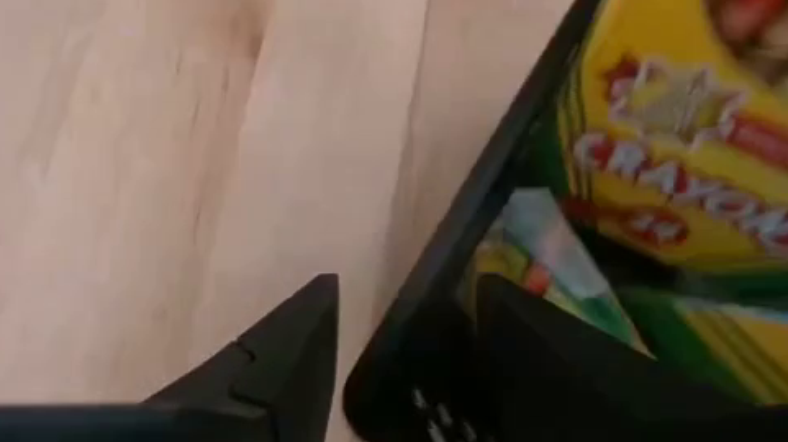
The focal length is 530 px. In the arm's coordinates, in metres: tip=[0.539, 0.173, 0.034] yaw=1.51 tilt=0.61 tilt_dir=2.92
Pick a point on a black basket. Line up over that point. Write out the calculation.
Black basket: at (520, 406)
Where the gripper would land: (419, 293)
Error right in the picture ≈ 0.013 m
Error up in the picture ≈ -0.020 m
Picture right, in the arm's axes = (cos(yaw), sin(yaw)) = (cos(1.51), sin(1.51)) = (0.061, 0.998)
Picture up, in the arm's axes = (-sin(yaw), cos(yaw)) = (-0.998, 0.061)
Move = error right × picture right + error up × picture up = 0.013 × (0.061, 0.998) + (-0.020) × (-0.998, 0.061) = (0.021, 0.012) m
New position = tip + move = (0.539, 0.173) + (0.021, 0.012) = (0.560, 0.185) m
Length of the move = √(0.021² + 0.012²) = 0.024 m
Already lined up (within 0.02 m)? 0.024 ≥ 0.02, so no
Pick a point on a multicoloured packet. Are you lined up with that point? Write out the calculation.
Multicoloured packet: at (529, 249)
Where the gripper would land: (419, 293)
Error right in the picture ≈ 0.017 m
Error up in the picture ≈ 0.006 m
Picture right, in the arm's axes = (cos(yaw), sin(yaw)) = (cos(1.51), sin(1.51)) = (0.061, 0.998)
Picture up, in the arm's axes = (-sin(yaw), cos(yaw)) = (-0.998, 0.061)
Move = error right × picture right + error up × picture up = 0.017 × (0.061, 0.998) + 0.006 × (-0.998, 0.061) = (-0.005, 0.017) m
New position = tip + move = (0.539, 0.173) + (-0.005, 0.017) = (0.534, 0.190) m
Length of the move = √((-0.005)² + 0.017²) = 0.018 m
Lined up (within 0.02 m)? 0.018 < 0.02, so yes
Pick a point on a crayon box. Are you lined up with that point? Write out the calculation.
Crayon box: at (716, 143)
Where the gripper would land: (419, 293)
Error right in the picture ≈ 0.035 m
Error up in the picture ≈ 0.018 m
Picture right, in the arm's axes = (cos(yaw), sin(yaw)) = (cos(1.51), sin(1.51)) = (0.061, 0.998)
Picture up, in the arm's axes = (-sin(yaw), cos(yaw)) = (-0.998, 0.061)
Move = error right × picture right + error up × picture up = 0.035 × (0.061, 0.998) + 0.018 × (-0.998, 0.061) = (-0.016, 0.036) m
New position = tip + move = (0.539, 0.173) + (-0.016, 0.036) = (0.523, 0.209) m
Length of the move = √((-0.016)² + 0.036²) = 0.039 m
Lined up (within 0.02 m)? 0.039 ≥ 0.02, so no
